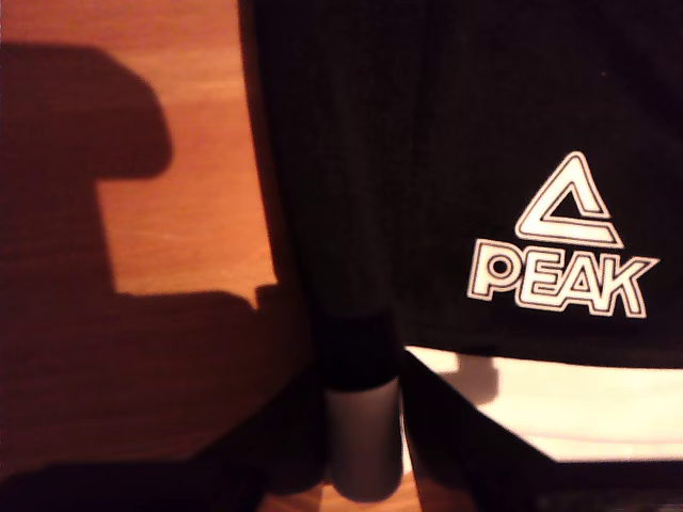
**Question:** What is the direct line distance between the desk at [161, 213] and the surface at [192, 334]?
Options: 1.9 cm | 3.2 cm | 1.2 cm | 0.7 cm
**Answer:** 3.2 cm

**Question:** Tell me how far it is between the surface at [408, 225] and the surface at [296, 483].
Options: 3.1 cm | 6.6 cm
**Answer:** 6.6 cm

**Question:** Say the depth of the desk at [161, 213].
Options: 23.9 cm | 49.0 cm | 100.3 cm | 11.7 cm
**Answer:** 11.7 cm

**Question:** depth from camera for the surface at [569, 181]
Options: 12.5 cm | 6.5 cm
**Answer:** 12.5 cm

**Question:** Say how far the surface at [499, 91] is from the surface at [465, 470].
Options: 8.7 cm | 0.8 cm | 1.8 cm | 4.0 cm
**Answer:** 8.7 cm

**Question:** camera to the surface at [499, 91] longer than camera to the surface at [465, 470]?
Options: Yes | No
**Answer:** Yes

**Question:** Let me check the distance from the surface at [140, 309] to the surface at [569, 181].
Options: 5.4 cm | 1.2 cm | 2.5 cm | 11.4 cm
**Answer:** 11.4 cm

**Question:** Would you say the surface at [140, 309] is behind the surface at [296, 483], depth-wise, from the camera's view?
Options: No | Yes
**Answer:** Yes

